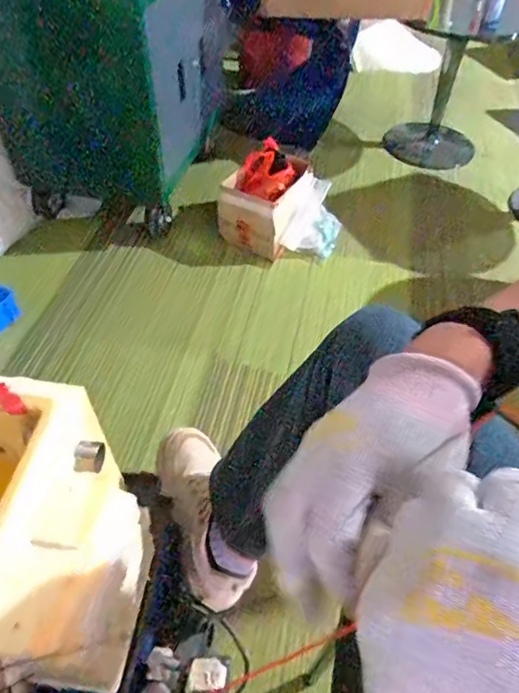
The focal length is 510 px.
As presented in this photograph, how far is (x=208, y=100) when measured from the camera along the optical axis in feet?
5.09

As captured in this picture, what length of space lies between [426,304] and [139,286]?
0.89 m

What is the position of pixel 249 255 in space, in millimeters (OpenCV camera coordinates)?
(-31, -280, 1577)

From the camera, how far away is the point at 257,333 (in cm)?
154.8

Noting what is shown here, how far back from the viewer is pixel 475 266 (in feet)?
5.37

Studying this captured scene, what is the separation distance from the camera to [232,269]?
4.985ft

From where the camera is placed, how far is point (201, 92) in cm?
150.6

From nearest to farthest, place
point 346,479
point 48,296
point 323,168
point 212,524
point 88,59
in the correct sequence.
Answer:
point 346,479 < point 212,524 < point 88,59 < point 48,296 < point 323,168

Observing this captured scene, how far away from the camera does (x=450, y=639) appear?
0.555 feet

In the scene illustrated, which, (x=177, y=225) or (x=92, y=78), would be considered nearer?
(x=92, y=78)

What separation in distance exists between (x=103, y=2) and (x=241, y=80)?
42.97 inches

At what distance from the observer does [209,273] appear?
5.013 ft

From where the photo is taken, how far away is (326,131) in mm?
2371

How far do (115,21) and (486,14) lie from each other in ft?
4.13

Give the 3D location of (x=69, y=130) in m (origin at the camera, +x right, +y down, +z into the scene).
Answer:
(-0.557, -0.632, 1.499)

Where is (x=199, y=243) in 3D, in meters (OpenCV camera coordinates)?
(-0.190, -0.329, 1.631)

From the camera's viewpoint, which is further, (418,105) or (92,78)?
(418,105)

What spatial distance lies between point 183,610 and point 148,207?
1.22 meters

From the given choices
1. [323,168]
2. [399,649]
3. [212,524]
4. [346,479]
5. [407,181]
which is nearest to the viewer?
[399,649]

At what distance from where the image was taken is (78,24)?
1272 mm

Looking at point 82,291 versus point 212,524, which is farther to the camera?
point 82,291

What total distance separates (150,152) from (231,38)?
2.746 feet

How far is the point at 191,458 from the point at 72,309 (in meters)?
0.93
